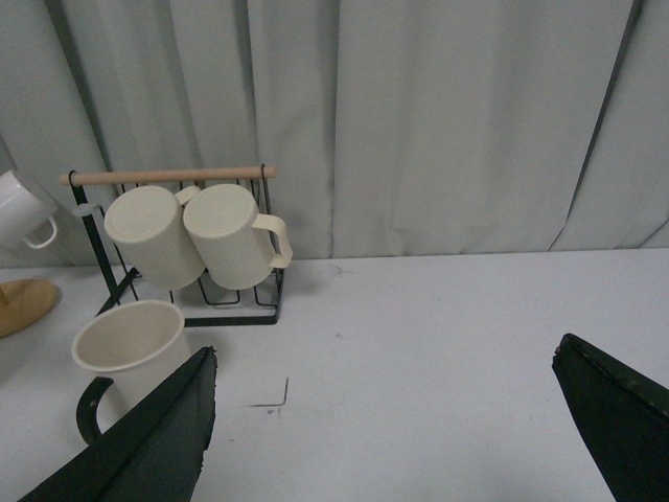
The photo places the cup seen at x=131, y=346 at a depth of 42 centimeters.
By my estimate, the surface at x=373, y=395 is 42 centimeters from the camera.
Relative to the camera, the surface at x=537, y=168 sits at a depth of 54 centimeters.
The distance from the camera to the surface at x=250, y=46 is 45 centimeters.
